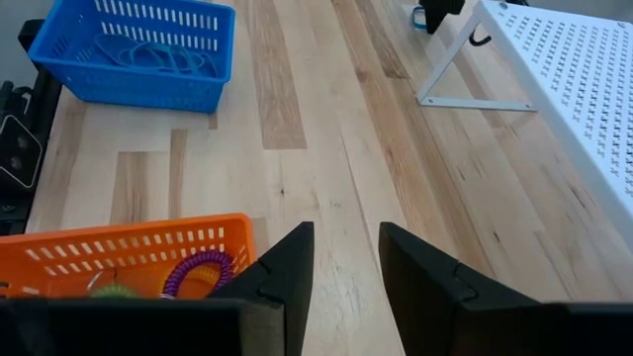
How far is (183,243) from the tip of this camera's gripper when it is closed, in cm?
16.3

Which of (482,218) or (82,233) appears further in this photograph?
(482,218)

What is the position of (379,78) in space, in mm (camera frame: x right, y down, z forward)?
(83, -136, 433)

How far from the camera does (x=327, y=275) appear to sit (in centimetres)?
27.9

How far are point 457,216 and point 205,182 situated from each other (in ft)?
0.860

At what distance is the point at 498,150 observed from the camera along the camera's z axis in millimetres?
418

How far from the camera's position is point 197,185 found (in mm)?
291

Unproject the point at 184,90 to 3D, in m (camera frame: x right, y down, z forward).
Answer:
(-0.122, -0.081, 0.293)

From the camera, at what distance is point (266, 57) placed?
39.9cm

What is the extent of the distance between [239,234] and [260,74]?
224 millimetres

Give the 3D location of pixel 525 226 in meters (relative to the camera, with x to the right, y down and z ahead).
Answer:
(0.236, 0.054, 0.362)

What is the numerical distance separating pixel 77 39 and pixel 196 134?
0.473ft

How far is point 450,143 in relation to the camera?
0.402 meters

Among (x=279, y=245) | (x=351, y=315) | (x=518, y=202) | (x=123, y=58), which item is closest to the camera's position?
(x=279, y=245)

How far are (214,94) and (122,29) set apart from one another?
14.2 centimetres

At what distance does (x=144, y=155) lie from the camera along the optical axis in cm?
29.3

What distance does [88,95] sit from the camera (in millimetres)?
292

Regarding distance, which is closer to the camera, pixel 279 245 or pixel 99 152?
pixel 279 245

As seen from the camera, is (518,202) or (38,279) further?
(518,202)

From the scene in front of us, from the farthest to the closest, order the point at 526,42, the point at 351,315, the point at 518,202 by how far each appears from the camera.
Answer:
the point at 518,202 → the point at 526,42 → the point at 351,315

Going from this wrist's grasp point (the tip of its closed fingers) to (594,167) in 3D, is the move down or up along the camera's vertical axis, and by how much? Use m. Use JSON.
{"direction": "up", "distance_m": 0.027}

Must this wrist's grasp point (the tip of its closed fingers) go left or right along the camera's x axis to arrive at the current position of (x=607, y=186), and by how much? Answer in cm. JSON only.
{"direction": "right", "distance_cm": 18.7}

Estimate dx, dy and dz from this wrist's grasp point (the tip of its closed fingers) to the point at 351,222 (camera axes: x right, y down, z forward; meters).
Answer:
(0.022, 0.023, 0.202)

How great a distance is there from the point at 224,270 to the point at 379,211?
0.529ft

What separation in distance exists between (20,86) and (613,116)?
498 mm

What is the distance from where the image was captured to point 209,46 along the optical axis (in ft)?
1.203

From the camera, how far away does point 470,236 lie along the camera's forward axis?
33.7 centimetres
